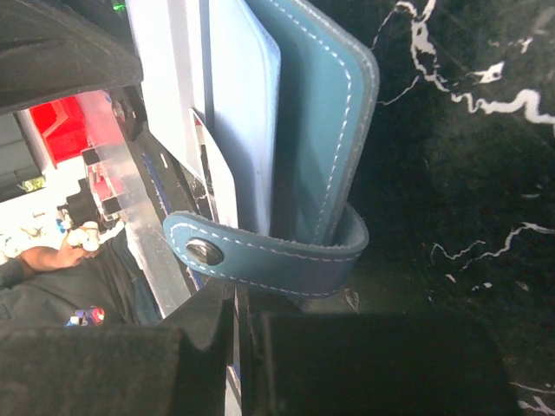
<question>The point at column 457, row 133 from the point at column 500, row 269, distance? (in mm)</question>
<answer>31 mm</answer>
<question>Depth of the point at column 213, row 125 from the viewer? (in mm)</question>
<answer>136 mm</answer>
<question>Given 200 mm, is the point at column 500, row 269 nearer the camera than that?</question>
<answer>Yes</answer>
